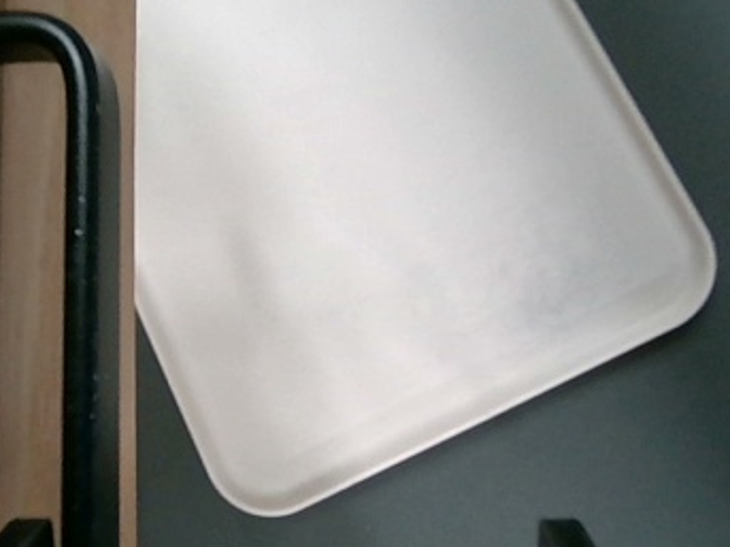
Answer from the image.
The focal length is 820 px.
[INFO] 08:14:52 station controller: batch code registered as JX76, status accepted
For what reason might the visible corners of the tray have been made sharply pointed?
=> The visible corners are rounded, not pointed.
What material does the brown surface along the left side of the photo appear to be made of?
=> The brown surface appears to be made of wood.
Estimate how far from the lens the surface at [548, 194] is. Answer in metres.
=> 0.417
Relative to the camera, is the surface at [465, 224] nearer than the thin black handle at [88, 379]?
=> no
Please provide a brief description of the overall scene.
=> A pale, shallow tray lies at an angle on a dark grey surface. At the left, a bent black bar is seen against a brown, wood-like strip. Small black parts, probably belonging to the gripper, are visible at the bottom edge.
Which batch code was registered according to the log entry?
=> The registered batch code is JX76.
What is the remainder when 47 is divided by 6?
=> The remainder is 5.
